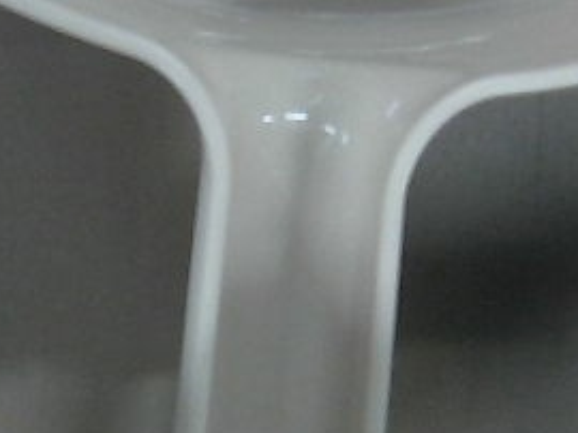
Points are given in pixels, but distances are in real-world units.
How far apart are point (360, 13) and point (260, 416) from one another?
9.8cm

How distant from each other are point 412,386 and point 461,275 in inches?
1.08

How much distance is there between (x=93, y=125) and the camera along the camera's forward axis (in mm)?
211

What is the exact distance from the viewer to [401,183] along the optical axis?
146 mm

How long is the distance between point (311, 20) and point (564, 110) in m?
0.058

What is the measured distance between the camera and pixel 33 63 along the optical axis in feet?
0.682

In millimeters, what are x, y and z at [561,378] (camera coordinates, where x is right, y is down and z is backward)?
(62, 37, -230)

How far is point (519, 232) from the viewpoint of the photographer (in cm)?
22.4

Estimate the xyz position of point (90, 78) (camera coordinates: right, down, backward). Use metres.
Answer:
(-0.041, -0.029, -0.209)

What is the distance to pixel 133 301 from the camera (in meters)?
0.217

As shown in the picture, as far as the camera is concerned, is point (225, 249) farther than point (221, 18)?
No

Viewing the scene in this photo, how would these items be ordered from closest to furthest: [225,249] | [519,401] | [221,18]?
[225,249] → [221,18] → [519,401]

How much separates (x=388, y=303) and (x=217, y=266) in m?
0.025

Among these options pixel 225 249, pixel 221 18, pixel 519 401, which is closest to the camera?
pixel 225 249

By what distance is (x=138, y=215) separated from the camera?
0.215 metres

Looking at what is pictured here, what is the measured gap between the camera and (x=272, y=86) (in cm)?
14.3

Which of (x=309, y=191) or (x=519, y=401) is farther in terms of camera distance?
(x=519, y=401)

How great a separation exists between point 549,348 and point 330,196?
0.103 m

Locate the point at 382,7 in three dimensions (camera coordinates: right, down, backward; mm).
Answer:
(19, -42, -209)

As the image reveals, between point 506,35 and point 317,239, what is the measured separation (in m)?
0.065

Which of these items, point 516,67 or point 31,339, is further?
point 31,339

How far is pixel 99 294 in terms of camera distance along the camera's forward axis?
0.710 ft

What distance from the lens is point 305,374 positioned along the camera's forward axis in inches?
5.64
